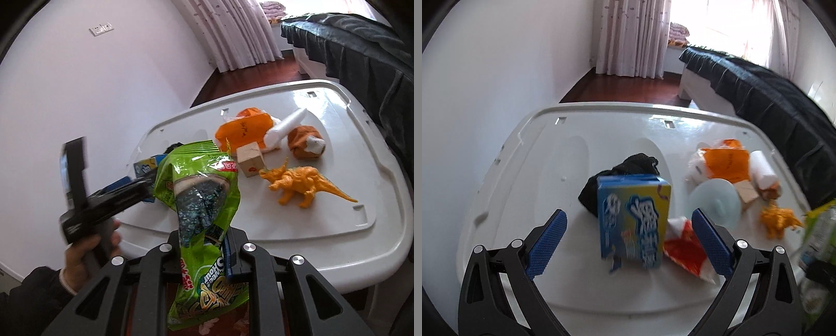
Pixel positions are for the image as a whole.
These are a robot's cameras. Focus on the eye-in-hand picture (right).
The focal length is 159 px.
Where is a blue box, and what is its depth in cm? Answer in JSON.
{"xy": [633, 219], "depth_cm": 11.8}
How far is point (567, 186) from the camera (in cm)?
20.2
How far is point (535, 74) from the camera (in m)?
0.578
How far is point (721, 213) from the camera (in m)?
0.141
